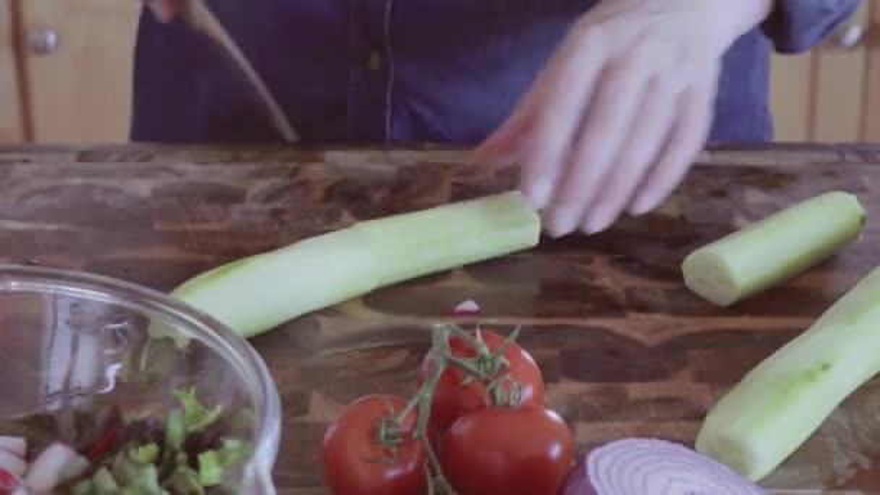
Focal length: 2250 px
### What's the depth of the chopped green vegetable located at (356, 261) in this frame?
About 1.245 m from the camera.

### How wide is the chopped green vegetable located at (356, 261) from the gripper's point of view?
It measures about 0.037 m.

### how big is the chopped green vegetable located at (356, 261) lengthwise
About 0.223 m, I think.

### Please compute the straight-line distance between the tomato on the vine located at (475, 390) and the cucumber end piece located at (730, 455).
Around 0.132 m, point to point.

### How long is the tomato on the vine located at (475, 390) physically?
0.058 m or so.

